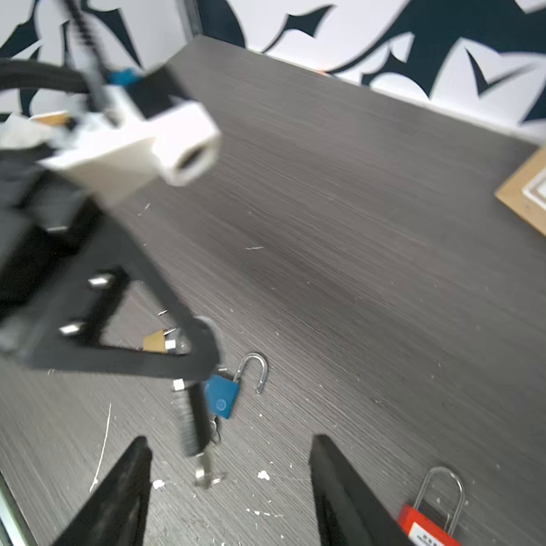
**How much approach distance remains between the fingertips and the red plastic padlock at (423, 522) (centimetres)?**
Around 7 cm.

**For the red plastic padlock at (423, 522), what's the left/right correction for the gripper (centimetres)?**
15 cm to the right.

**What's the vertical misalignment between the gripper heading and the red plastic padlock at (423, 522), seen in the wrist cam (centimetres)?**
18 cm down.

